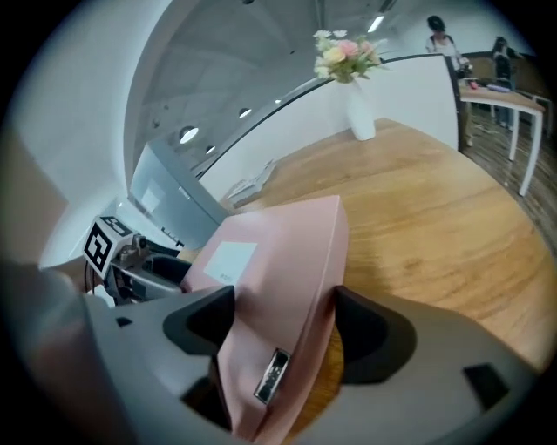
Please tell me the depth of the spot at pixel column 312, row 141 as seen from the camera.
Answer:
579 millimeters
Please compute the straight-line distance between the spot at pixel column 312, row 141 and the spot at pixel column 297, row 273.
Answer:
680 millimeters
Please tell me the depth of the spot at pixel column 314, row 156 as seen from the camera.
Answer:
432 millimeters
What distance is the spot at pixel column 297, row 273 from the camera at?
Answer:
87 millimeters
I need to know: is the spot at pixel column 238, row 131 over 2000 millimeters from the camera?
Answer:
Yep
Could you tell me how far apart the spot at pixel column 314, row 156 and the spot at pixel column 358, row 165 really are?
Answer:
224 millimeters
